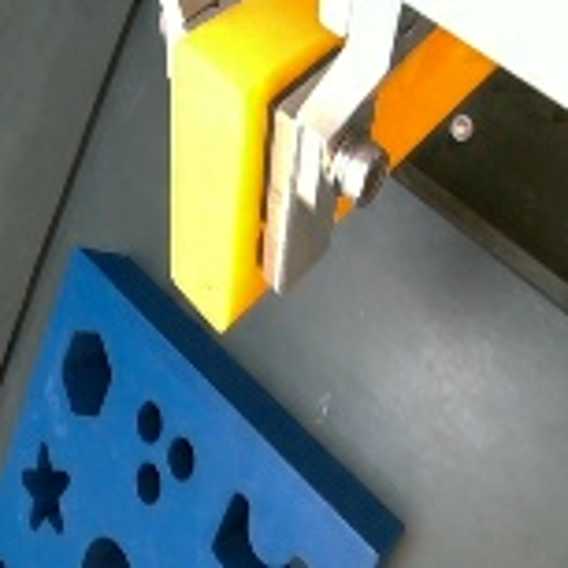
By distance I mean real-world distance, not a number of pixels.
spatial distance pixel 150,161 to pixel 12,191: 108 mm.
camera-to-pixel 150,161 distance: 399 mm.
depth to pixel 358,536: 273 mm.
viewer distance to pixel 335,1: 112 mm.
